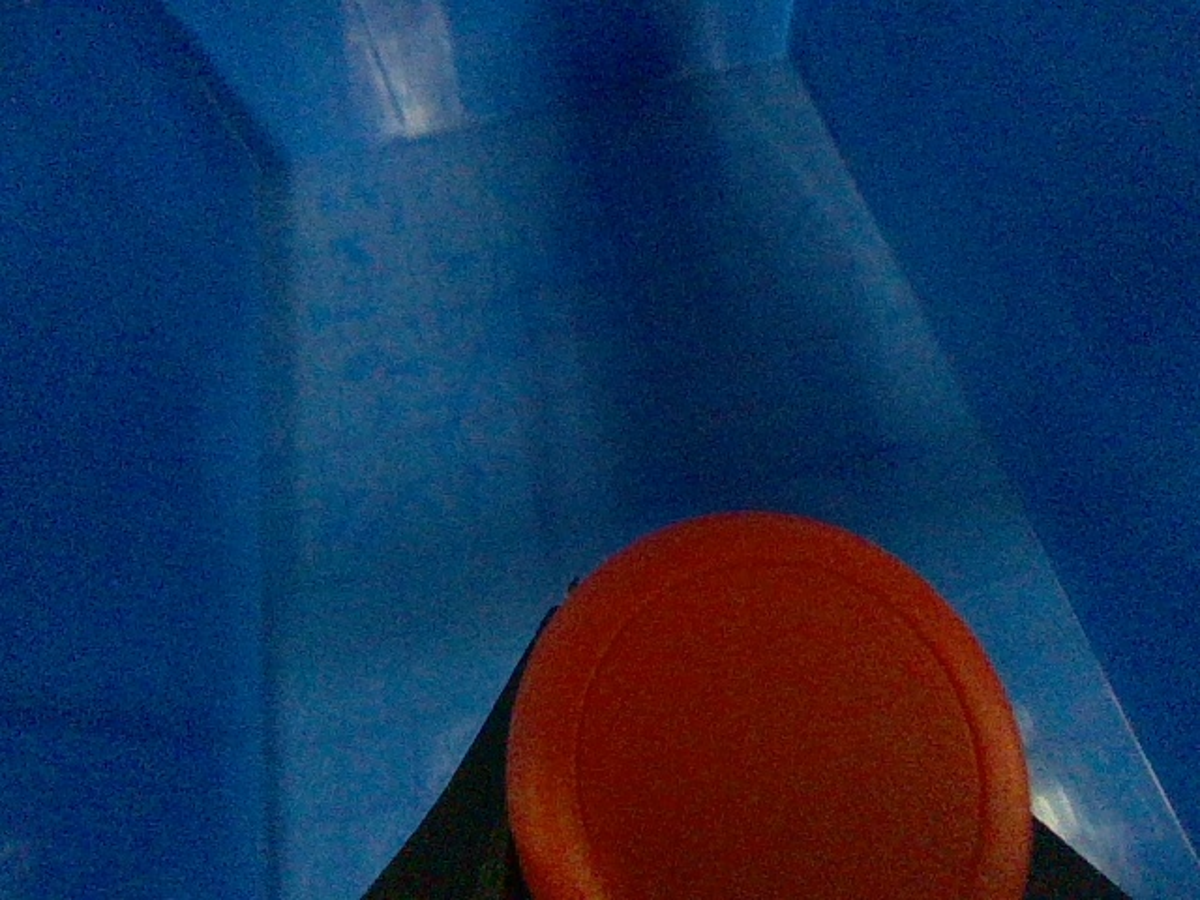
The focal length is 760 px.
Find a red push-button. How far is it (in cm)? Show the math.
Position in the image: (771, 713)
Opposite edges: (514, 705), (1009, 705)
Size in the image = 1009 - 514 = 495 px
Physical size ~ 4.2 cm
Distance = focal length * physical size / size in the image = 760 * 4.2 / 495 = 6.4 cm
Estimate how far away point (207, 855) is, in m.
0.243
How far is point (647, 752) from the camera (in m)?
0.062
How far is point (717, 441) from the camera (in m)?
0.334
